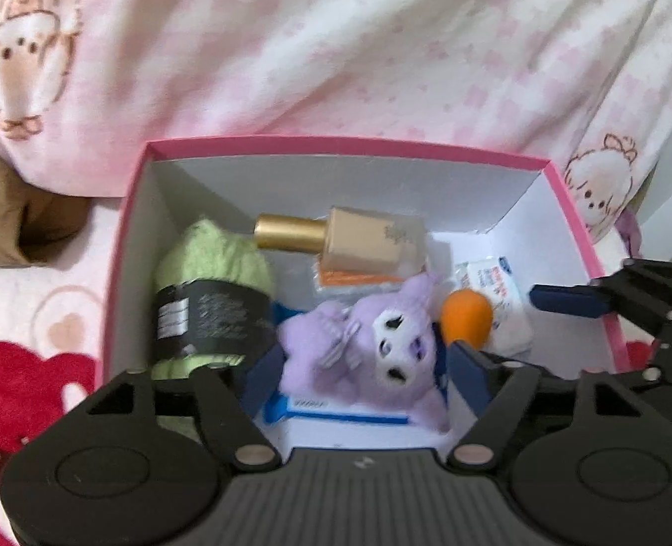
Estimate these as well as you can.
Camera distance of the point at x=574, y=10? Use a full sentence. The distance from the camera to the point at x=574, y=10 is 16.8 cm.
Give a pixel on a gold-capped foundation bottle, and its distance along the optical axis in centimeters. x=358, y=242, 23.3 cm
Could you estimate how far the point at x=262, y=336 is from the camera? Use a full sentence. The range from the camera to the point at x=262, y=336 is 20.6 cm.
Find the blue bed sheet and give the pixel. I can't answer that: there isn't a blue bed sheet in the photo.
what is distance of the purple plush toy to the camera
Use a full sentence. The purple plush toy lies at roughly 21.6 cm from the camera.
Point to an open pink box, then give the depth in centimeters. x=348, y=144, 21.4 cm
